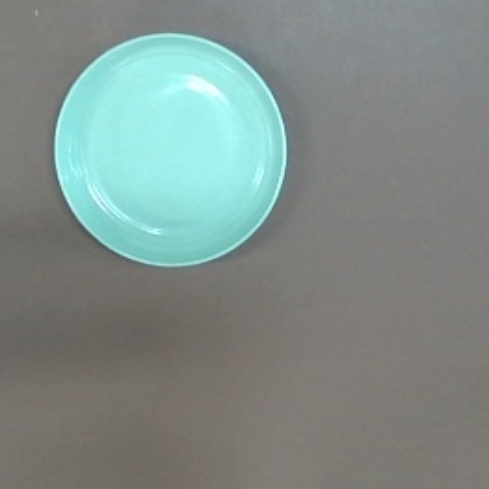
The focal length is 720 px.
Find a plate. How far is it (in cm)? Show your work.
Position in the image: (171, 131)
Edges: (88, 67), (252, 232)
Span in pixels = √((252 − 88)² + (232 − 67)²) = 233 px
Real span ≈ 19.7 cm
Depth = focal length × real span / span in pixels = 720 × 19.7 / 233 = 60.9 cm
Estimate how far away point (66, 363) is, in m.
0.68
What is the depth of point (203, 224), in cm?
64.5
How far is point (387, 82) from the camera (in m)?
0.62
